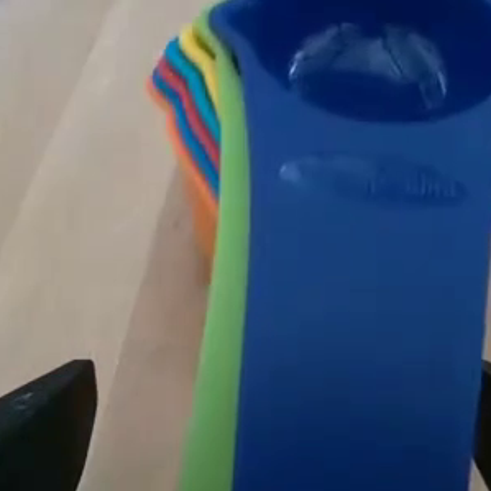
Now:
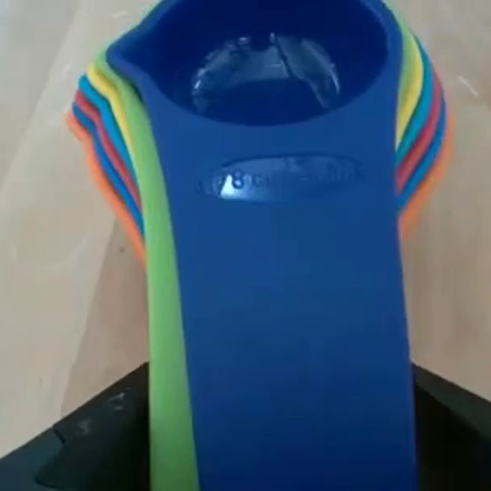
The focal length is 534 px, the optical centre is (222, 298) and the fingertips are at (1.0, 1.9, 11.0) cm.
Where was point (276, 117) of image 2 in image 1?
[377, 114]
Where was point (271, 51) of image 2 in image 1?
[378, 42]
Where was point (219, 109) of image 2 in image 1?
[316, 96]
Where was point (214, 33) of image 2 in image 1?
[321, 15]
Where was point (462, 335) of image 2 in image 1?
out of view
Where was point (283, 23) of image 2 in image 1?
[398, 16]
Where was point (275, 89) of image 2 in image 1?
[376, 83]
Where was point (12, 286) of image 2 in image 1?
[58, 253]
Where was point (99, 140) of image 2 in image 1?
[183, 110]
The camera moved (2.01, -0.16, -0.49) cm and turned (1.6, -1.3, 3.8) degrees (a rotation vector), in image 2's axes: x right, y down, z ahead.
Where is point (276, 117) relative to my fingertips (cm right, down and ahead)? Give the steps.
Match in image 1: (377, 114)
Lens distortion: small
Corrected for the turn = (377, 114) rotated by (-1.6, 1.3, -3.8) degrees = (377, 119)
Shift in x = 377 - 276 = 101 px
Pixels from centre = 377 - 222 = 155 px
Depth = (focal length × move right - pixels from centre × move ahead) / shift = (534 × 2.01 - 155 × (-0.49)) / 101 = (1073.34 - (-75.95)) / 101 = 1149.29 / 101 = 11.4 cm
Right of the camera = (x - centre x) × depth / focal length = (276 - 222) × 11.4 / 534 = 1.2 cm
Down from the camera = (y - centre y) × depth / focal length = (117 - 298) × 11.4 / 534 = -3.9 cm
From the fingertips = (right, down, depth) - fingertips = (1.2, -3.9, 11.4) - (1.0, 1.9, 11.0) = (0.2, -5.8, 0.4) cm
Between the fingers? no
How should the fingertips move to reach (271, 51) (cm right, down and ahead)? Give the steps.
Match in image 1: (378, 42)
Lens distortion: small
Corrected for the turn = (378, 42) rotated by (-1.6, 1.3, -3.8) degrees = (372, 48)
Shift in x = 372 - 271 = 101 px
Pixels from centre = 372 - 222 = 150 px
Depth = (focal length × move right - pixels from centre × move ahead) / shift = (534 × 2.01 - 150 × (-0.49)) / 101 = (1073.34 - (-73.5)) / 101 = 1146.84 / 101 = 11.4 cm
Right of the camera = (x - centre x) × depth / focal length = (271 - 222) × 11.4 / 534 = 1.0 cm
Down from the camera = (y - centre y) × depth / focal length = (51 - 298) × 11.4 / 534 = -5.3 cm
From the fingertips = (right, down, depth) - fingertips = (1.0, -5.3, 11.4) - (1.0, 1.9, 11.0) = (0.0, -7.2, 0.4) cm
Between the fingers? no
